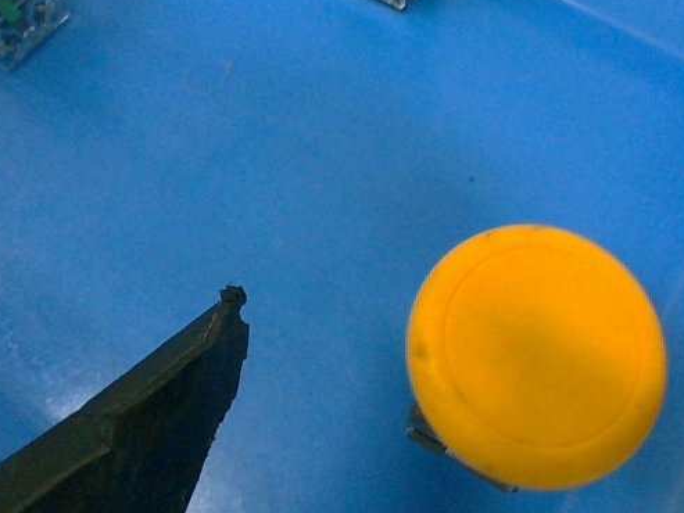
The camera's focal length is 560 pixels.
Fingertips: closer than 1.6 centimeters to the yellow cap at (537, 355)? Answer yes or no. no
